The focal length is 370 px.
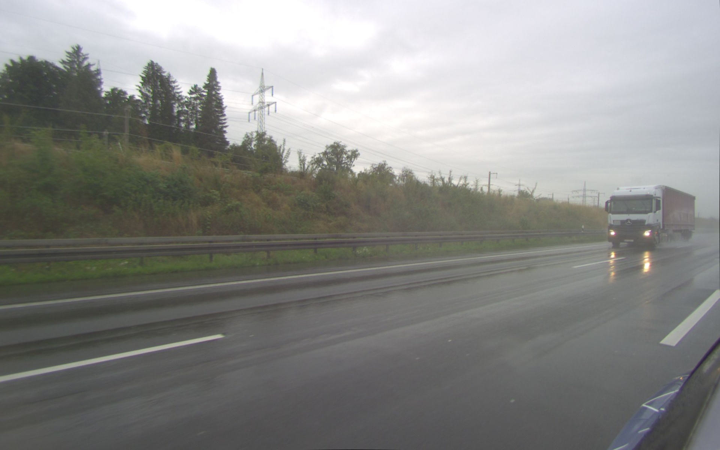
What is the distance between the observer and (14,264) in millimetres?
10534

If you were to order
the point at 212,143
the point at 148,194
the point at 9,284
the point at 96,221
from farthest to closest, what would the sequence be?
the point at 212,143 → the point at 148,194 → the point at 96,221 → the point at 9,284

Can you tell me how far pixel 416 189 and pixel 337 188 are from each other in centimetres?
744

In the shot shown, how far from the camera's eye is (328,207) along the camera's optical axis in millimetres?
21215

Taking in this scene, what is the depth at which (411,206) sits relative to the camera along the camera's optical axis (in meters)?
25.9

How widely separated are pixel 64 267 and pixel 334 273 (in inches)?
264

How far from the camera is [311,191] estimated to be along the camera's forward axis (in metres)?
20.9

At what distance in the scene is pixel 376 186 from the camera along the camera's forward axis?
81.6ft

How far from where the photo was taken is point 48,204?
11921 mm

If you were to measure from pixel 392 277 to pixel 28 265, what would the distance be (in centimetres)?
887

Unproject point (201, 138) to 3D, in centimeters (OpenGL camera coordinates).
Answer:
(-3176, 1647, -7721)

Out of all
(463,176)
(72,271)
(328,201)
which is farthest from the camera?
(463,176)

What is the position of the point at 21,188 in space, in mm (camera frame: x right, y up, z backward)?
(-11763, 1092, -13119)

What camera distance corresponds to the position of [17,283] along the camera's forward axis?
8.39 meters

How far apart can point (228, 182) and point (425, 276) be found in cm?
1333

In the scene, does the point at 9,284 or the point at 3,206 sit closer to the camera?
the point at 9,284

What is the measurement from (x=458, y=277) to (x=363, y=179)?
20165 millimetres

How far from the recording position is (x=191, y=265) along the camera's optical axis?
10865 mm

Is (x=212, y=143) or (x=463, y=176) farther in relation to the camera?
(x=212, y=143)

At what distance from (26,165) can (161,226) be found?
15.4 feet

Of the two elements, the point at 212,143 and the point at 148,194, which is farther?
the point at 212,143

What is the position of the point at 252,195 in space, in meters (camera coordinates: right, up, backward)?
(-4.95, 1.19, -18.03)

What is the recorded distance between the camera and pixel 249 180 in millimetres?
20533
